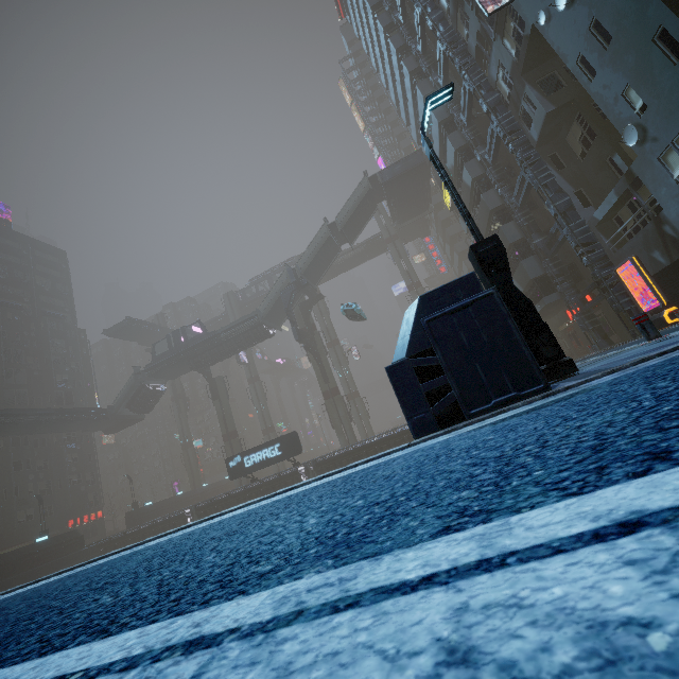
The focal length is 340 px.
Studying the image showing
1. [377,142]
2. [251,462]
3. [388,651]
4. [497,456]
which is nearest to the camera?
[388,651]

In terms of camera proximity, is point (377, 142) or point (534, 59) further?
point (377, 142)

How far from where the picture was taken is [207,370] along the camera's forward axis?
47.7 metres

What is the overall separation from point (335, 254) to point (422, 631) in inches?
1782

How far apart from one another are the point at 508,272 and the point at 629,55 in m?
13.9

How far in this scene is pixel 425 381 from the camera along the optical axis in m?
5.22

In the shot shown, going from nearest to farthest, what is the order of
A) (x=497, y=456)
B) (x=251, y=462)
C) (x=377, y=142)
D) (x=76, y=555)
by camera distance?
1. (x=497, y=456)
2. (x=251, y=462)
3. (x=76, y=555)
4. (x=377, y=142)

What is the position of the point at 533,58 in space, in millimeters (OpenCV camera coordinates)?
(10880, -15769, 19078)

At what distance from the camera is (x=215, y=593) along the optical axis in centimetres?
116

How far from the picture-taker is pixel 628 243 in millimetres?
17375

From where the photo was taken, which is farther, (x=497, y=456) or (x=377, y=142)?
(x=377, y=142)

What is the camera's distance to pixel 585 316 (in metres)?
21.1

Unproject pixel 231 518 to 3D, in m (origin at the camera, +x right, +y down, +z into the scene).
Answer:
(-1.18, 1.96, 3.73)

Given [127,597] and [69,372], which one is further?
[69,372]

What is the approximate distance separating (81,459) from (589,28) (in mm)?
66109

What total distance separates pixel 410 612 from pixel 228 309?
6550cm

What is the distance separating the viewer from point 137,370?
45375mm

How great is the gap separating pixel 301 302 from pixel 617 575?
45.4 m

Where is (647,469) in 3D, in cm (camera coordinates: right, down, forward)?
(75, 32, 83)

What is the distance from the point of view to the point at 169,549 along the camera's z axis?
3.06m

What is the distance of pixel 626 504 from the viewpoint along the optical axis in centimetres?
69

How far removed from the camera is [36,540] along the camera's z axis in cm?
3406

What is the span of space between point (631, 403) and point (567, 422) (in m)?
0.30
